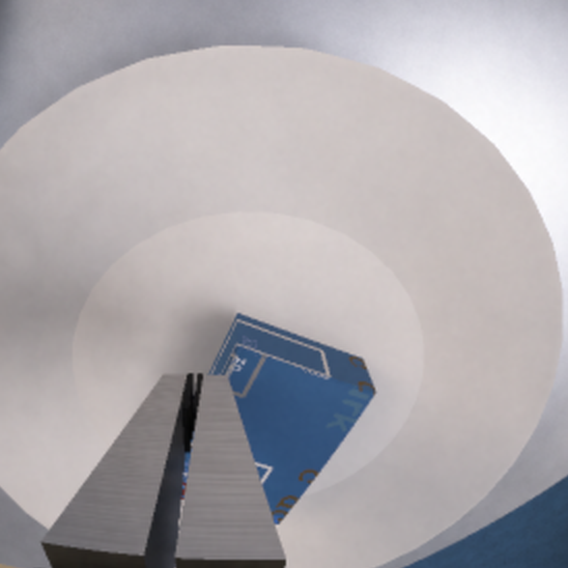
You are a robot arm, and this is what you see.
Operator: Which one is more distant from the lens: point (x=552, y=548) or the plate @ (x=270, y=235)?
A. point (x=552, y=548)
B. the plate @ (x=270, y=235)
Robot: A. point (x=552, y=548)
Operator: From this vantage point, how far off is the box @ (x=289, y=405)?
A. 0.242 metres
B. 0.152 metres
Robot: B. 0.152 metres
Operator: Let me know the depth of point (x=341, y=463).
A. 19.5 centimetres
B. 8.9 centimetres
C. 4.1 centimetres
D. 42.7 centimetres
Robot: A. 19.5 centimetres
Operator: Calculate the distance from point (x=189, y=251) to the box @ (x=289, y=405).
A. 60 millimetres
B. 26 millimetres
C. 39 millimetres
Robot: A. 60 millimetres
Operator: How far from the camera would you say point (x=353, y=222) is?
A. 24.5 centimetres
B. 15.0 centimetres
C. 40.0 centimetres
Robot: B. 15.0 centimetres
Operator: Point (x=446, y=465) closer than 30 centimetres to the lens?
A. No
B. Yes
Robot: B. Yes
